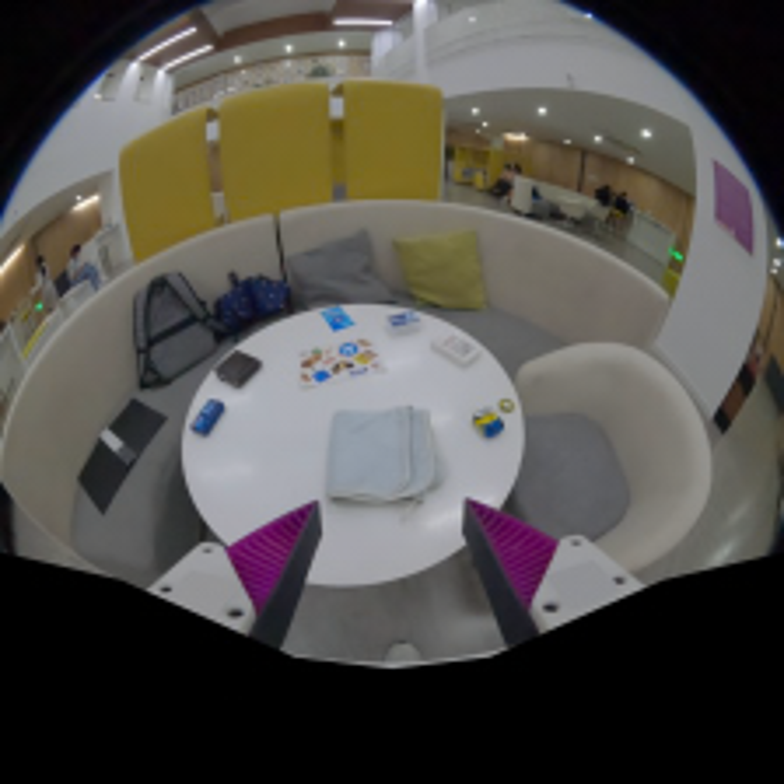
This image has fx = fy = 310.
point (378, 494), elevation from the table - 26 millimetres.
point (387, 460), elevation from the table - 16 millimetres.
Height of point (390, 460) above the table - 16 millimetres.
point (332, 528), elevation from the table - 0 millimetres.
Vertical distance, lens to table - 521 millimetres.
